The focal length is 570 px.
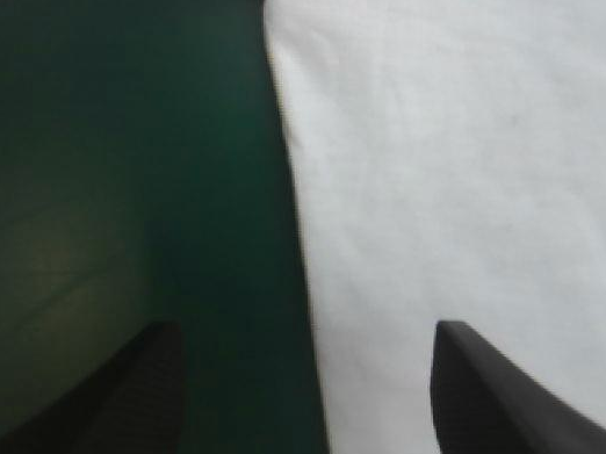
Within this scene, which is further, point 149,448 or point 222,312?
point 222,312

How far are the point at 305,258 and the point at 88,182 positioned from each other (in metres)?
0.059

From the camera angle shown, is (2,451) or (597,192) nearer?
(2,451)

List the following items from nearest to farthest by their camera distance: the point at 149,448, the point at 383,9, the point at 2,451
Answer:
the point at 2,451
the point at 149,448
the point at 383,9

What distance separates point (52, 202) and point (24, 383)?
0.162ft

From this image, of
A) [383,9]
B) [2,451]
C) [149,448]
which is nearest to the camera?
[2,451]

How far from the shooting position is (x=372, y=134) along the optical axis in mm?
148

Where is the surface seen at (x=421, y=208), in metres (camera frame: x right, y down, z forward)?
(0.031, -0.005, 0.151)

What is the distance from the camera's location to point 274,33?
14.4 centimetres

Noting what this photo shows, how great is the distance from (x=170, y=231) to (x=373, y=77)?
6.6 cm

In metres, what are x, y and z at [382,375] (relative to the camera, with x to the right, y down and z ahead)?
(0.022, 0.040, 0.157)

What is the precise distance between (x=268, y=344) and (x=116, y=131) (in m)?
0.069

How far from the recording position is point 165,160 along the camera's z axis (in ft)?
0.483

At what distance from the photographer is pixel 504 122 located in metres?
0.148

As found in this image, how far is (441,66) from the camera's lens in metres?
0.146

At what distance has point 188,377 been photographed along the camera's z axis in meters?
0.158

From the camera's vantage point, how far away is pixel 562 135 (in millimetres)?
149

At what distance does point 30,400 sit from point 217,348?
0.168ft

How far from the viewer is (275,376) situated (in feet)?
0.523

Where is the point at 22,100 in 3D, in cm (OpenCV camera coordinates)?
(-7.0, -3.2, 14.4)

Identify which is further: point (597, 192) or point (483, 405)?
point (597, 192)

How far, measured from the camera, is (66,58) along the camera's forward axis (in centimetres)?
14.3

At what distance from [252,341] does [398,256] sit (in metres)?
0.046
